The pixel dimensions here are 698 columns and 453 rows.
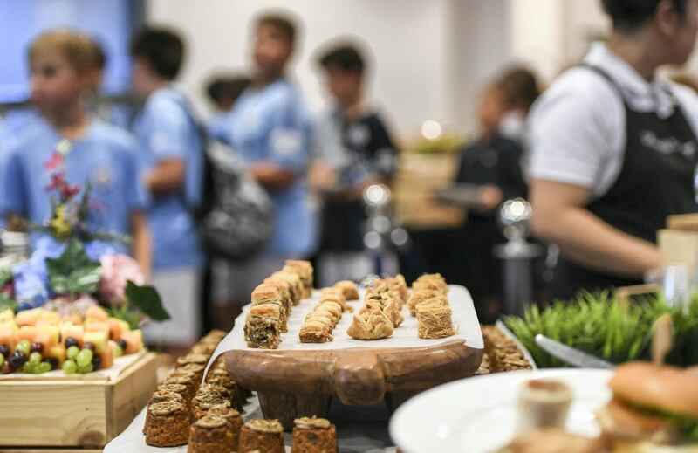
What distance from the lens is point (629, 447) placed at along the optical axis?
818mm

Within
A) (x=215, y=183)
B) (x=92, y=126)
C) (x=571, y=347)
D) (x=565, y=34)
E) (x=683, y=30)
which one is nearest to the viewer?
(x=571, y=347)

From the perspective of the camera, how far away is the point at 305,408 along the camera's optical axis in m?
1.21

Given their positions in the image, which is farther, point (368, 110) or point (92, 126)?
point (368, 110)

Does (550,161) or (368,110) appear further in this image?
(368,110)

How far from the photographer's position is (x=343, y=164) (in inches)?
194

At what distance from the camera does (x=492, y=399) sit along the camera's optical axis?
969mm

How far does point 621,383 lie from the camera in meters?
0.85

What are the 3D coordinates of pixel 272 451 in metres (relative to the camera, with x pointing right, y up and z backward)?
(-0.10, -0.29, -1.13)

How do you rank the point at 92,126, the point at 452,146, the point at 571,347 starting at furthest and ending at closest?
the point at 452,146 > the point at 92,126 > the point at 571,347

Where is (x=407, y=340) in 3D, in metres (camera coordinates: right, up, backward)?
(0.08, -0.16, -1.21)

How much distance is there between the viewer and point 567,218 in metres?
2.22

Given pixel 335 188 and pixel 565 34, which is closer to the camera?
pixel 335 188

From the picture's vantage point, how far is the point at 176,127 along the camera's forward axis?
383cm

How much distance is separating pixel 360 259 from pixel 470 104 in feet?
10.8

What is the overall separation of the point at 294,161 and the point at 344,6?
3392 mm

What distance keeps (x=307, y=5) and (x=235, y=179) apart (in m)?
3.63

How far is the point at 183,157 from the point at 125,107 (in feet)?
8.19

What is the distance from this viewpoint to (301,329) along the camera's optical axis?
122 cm

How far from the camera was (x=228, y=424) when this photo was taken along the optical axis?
45.7 inches

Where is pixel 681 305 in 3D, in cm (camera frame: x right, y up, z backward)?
(63, -15, -167)

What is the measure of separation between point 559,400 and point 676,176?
160 centimetres

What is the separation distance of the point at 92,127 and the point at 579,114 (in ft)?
4.98
